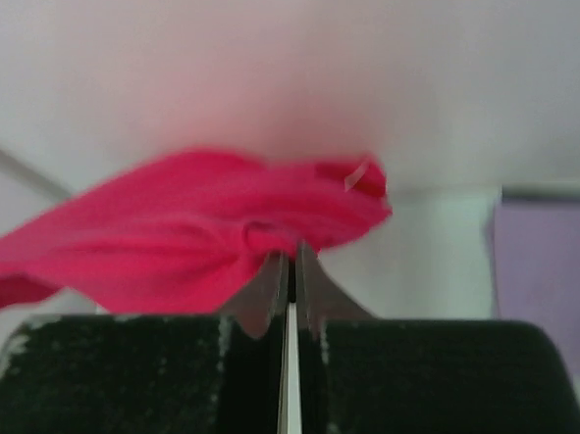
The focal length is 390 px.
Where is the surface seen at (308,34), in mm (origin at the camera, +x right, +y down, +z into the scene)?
(20, -192, 402)

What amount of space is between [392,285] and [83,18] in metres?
0.528

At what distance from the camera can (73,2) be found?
0.418m

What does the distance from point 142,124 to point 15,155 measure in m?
0.354

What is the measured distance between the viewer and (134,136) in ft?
2.051

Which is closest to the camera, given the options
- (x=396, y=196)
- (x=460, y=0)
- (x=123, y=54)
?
(x=460, y=0)

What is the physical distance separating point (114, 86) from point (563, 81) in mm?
548

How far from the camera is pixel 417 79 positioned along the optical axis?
0.428m

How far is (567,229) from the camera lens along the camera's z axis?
47.4cm

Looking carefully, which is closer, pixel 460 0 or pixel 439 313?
pixel 460 0

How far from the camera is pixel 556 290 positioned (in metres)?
0.456

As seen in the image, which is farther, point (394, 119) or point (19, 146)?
point (19, 146)

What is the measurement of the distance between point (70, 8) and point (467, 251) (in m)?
0.590

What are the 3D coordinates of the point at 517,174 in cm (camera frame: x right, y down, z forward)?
(32.6, -6.0, 54.0)

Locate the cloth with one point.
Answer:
(173,252)

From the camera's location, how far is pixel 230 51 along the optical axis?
1.441ft

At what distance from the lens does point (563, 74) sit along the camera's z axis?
389 millimetres

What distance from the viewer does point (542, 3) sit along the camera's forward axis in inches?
13.06
